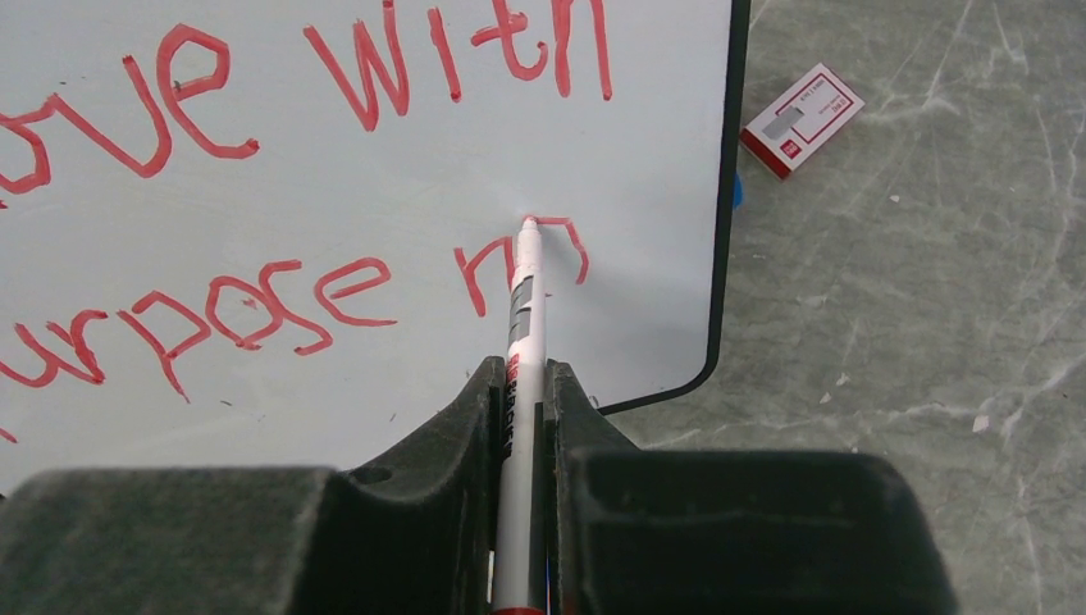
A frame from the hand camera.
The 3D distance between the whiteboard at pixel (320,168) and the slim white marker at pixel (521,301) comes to 7.2cm.
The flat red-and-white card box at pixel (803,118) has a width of 3.7cm.
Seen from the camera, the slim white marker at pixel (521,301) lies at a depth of 15.9cm.
